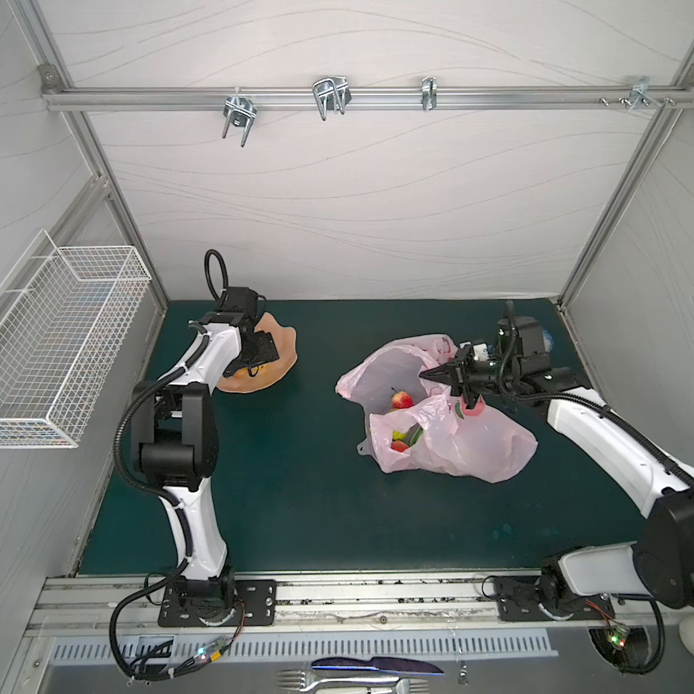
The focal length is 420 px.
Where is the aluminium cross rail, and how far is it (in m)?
(56, 99), 0.795 m
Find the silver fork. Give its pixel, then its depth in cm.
(290, 682), 68.2 cm
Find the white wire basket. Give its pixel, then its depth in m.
(35, 365), 0.701 m
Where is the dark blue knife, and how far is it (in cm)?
(377, 664), 69.6 cm
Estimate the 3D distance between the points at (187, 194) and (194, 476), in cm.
72.7
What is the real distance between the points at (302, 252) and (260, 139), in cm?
31.3
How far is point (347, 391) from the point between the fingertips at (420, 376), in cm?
16.1
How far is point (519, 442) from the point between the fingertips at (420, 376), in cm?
23.8
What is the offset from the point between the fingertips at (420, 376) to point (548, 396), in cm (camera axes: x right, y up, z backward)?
14.1, -0.8, 22.1
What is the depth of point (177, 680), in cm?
66.9
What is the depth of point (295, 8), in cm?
73.9
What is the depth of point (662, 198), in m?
0.915
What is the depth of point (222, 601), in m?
0.671
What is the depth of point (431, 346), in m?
0.870
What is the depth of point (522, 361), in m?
0.653
